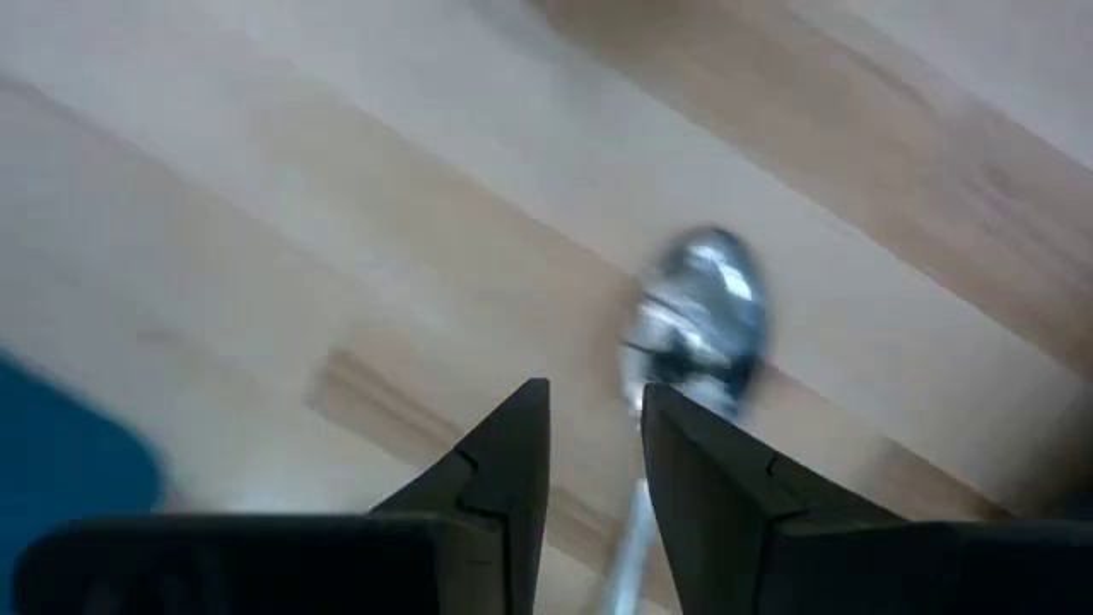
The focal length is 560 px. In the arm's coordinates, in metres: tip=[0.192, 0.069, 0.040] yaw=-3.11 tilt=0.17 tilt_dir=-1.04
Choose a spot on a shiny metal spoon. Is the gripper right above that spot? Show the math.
Shiny metal spoon: pixel (692, 347)
Going straight down, the gripper lands at: (598, 334)
Offset right in the image ≈ 0.027 m
Offset up in the image ≈ -0.003 m
Image right, in the arm's axes = (cos(yaw), sin(yaw)) = (cos(-3.11), sin(-3.11)) = (-1.000, -0.032)
Image up, in the arm's axes = (-sin(yaw), cos(yaw)) = (0.032, -1.000)
Move = offset right · image right + offset up · image up = 0.027 · (-1.000, -0.032) + (-0.003) · (0.032, -1.000) = (-0.027, 0.002) m
Goal = tip + move = (0.192, 0.069) + (-0.027, 0.002) = (0.165, 0.071) m
Distance to move = √((-0.027)² + 0.002²) = 0.027 m
Lined up (within 0.02 m)? 0.027 ≥ 0.02, so no
